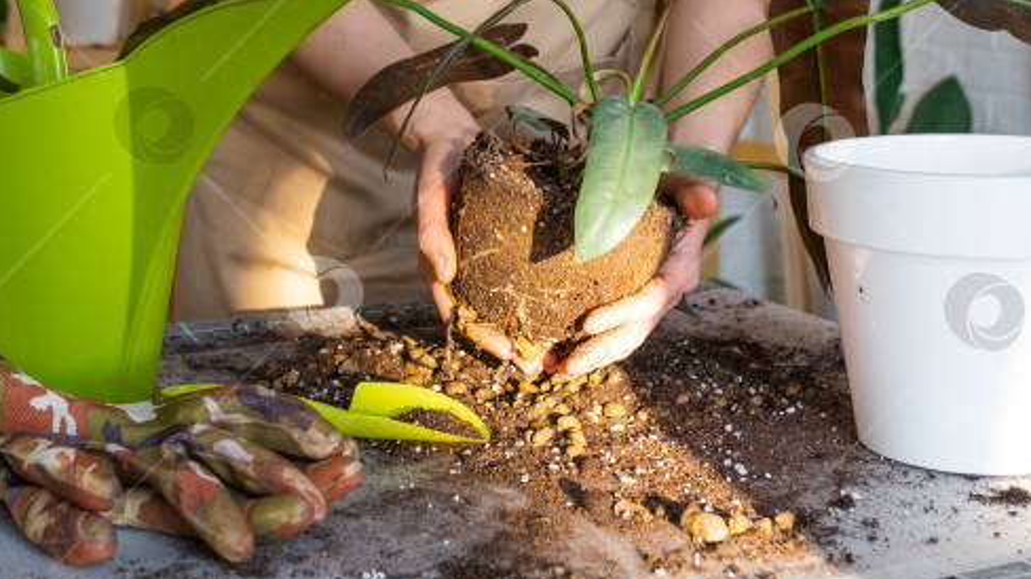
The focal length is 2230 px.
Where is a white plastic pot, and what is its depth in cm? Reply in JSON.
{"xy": [975, 288], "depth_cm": 118.1}
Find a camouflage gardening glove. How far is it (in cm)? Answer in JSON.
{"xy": [123, 457], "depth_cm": 113.7}
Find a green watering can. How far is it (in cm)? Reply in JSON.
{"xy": [66, 167], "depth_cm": 121.8}
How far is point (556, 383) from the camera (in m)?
1.344
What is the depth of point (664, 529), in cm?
113.1
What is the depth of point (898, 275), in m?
1.202
